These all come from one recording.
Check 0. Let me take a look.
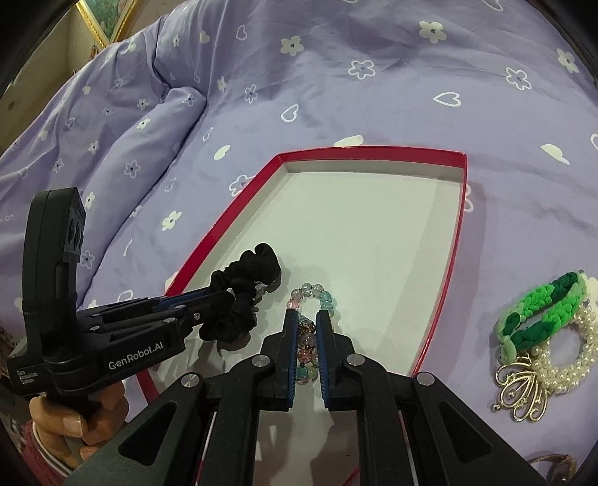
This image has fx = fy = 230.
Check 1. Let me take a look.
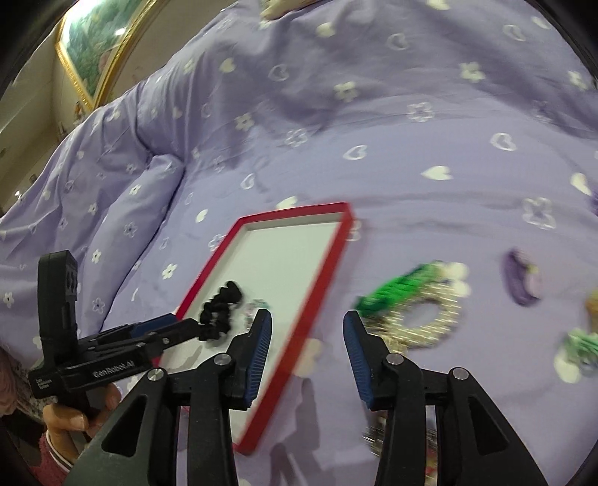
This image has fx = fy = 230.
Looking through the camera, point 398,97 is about 31.1 centimeters away.
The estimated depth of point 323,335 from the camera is 20.2 centimeters.
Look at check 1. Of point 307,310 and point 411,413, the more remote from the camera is point 307,310.
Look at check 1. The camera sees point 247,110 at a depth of 42.8 centimeters.
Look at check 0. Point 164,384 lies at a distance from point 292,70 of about 48.1 centimeters.
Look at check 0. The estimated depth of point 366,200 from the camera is 18.6 centimeters.
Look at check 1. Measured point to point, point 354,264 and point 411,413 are 19.7 centimeters apart.
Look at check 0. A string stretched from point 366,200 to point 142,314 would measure 21.1 centimeters.
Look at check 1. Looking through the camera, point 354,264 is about 24.1 centimeters away.
